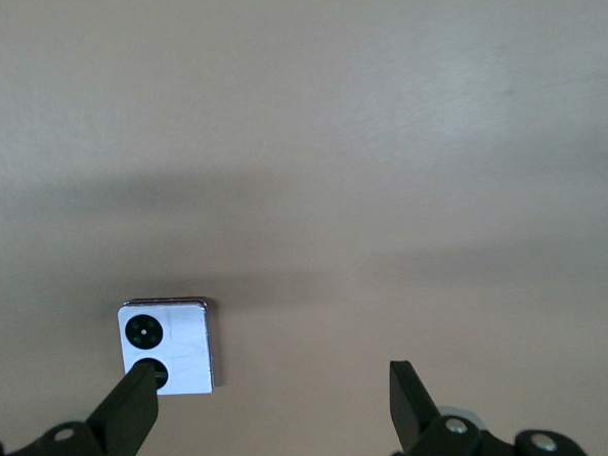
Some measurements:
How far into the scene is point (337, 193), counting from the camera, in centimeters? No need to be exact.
33 cm

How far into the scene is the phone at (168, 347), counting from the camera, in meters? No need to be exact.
0.33 m

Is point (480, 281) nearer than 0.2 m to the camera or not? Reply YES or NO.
NO

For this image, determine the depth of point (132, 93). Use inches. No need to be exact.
12 in

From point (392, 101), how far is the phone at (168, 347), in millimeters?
273 mm

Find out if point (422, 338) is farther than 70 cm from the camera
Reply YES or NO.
NO

